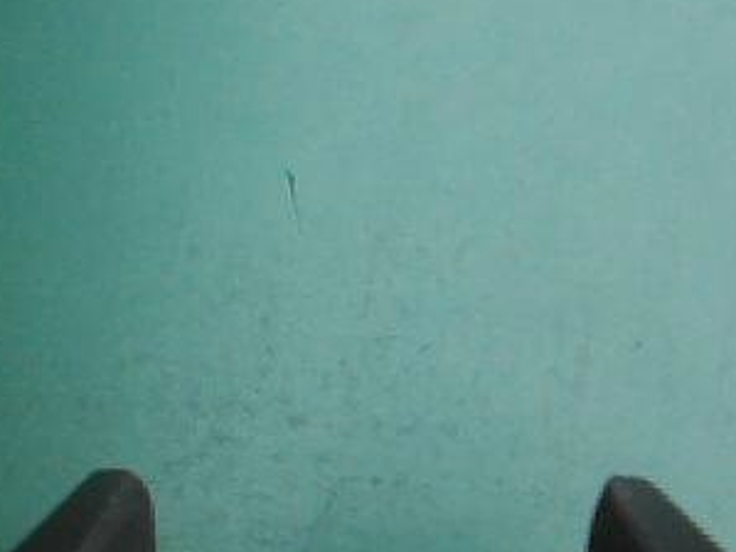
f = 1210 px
Operator: So how far away from us is the spot at pixel (227, 269) in this picture?
Robot: 33.7 cm
Operator: What depth would a depth sensor at the camera report for the spot at pixel (291, 471)?
Robot: 32.2 cm
Operator: i need the depth for the spot at pixel (304, 75)
Robot: 35.0 cm
